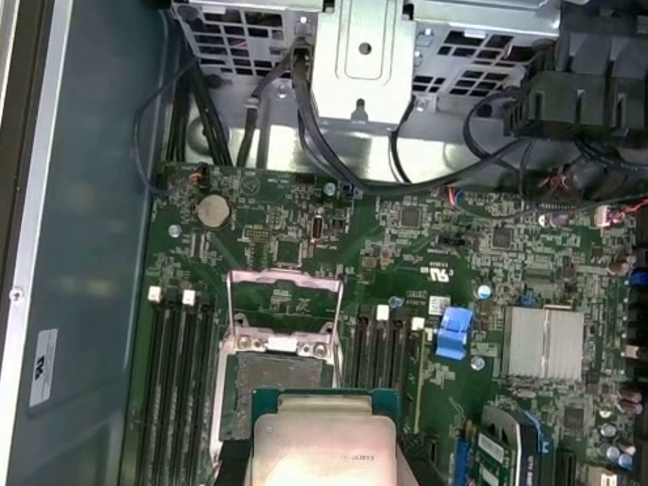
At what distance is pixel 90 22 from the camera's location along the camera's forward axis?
8.17 inches

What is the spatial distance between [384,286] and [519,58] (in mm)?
149

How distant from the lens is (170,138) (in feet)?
1.116

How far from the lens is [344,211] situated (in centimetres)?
32.8

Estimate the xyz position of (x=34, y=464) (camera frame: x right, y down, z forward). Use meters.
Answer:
(-0.118, 0.091, 0.203)

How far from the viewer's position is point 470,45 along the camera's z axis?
10.94 inches

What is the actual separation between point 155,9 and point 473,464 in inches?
12.62

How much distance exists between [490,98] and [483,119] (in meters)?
0.024

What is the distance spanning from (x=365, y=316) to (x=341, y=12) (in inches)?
6.64

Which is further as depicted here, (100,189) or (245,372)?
(245,372)

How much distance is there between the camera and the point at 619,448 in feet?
1.048

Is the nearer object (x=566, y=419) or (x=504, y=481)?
(x=504, y=481)

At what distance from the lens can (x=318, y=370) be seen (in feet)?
1.030

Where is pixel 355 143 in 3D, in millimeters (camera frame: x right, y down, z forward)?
(20, -66, 348)

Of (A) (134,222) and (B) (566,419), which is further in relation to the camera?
(B) (566,419)

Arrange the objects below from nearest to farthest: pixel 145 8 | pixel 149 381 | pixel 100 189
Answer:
pixel 100 189, pixel 145 8, pixel 149 381

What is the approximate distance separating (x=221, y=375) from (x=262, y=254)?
7.8 centimetres

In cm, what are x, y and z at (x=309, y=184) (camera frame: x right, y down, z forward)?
(-0.9, -3.7, 32.9)

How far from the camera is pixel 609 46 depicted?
0.263 m

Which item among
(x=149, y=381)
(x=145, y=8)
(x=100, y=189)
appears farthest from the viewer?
(x=149, y=381)

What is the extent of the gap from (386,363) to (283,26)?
200 millimetres

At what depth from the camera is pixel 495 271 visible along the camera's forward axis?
1.079 ft

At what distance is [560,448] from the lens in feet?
1.046
